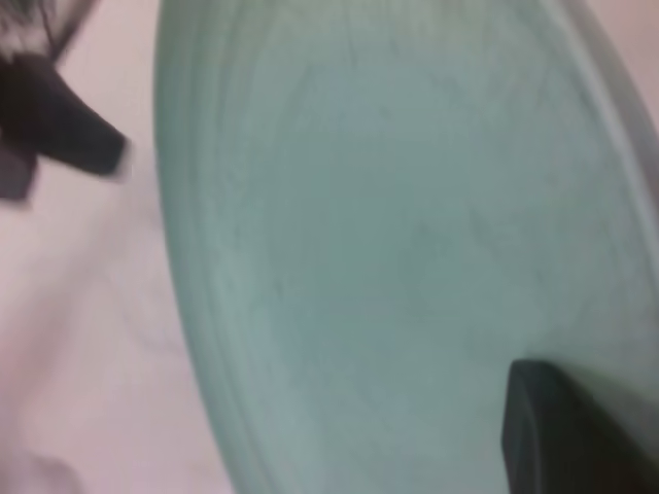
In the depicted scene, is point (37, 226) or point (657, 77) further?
point (37, 226)

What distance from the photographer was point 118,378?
451 mm

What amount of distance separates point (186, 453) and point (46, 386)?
177 mm

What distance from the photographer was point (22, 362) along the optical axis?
532 millimetres

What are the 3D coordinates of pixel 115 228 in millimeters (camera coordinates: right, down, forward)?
(-173, -19, 525)

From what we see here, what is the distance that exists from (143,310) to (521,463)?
388 mm

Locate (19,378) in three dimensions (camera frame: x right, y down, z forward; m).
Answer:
(-0.253, 0.105, 0.526)

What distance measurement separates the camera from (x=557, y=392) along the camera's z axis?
0.357ft

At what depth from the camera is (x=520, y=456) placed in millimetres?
112

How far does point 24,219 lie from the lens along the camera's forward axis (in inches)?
24.60

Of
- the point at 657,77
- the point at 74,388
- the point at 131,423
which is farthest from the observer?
the point at 74,388

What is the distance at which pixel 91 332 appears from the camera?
19.36 inches

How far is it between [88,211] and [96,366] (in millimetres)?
157

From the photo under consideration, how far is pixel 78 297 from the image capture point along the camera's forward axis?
520 mm

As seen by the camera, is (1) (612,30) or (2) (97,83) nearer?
(1) (612,30)

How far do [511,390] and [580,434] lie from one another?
0.084ft

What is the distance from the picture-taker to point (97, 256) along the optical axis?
52.7 centimetres

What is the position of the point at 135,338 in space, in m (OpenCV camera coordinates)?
(-0.137, 0.062, 0.456)

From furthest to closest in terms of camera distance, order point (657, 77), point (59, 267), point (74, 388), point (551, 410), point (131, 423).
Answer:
1. point (59, 267)
2. point (74, 388)
3. point (131, 423)
4. point (657, 77)
5. point (551, 410)

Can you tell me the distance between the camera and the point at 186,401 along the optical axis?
399 mm

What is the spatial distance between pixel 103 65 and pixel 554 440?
621 millimetres

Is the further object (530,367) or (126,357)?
(126,357)

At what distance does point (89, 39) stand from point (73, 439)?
0.421 metres
